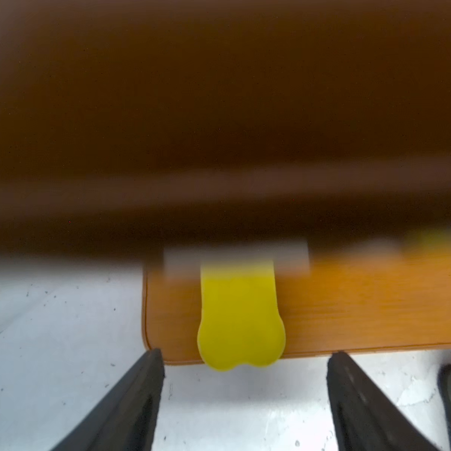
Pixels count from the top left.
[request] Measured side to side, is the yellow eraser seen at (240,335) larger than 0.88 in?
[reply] yep
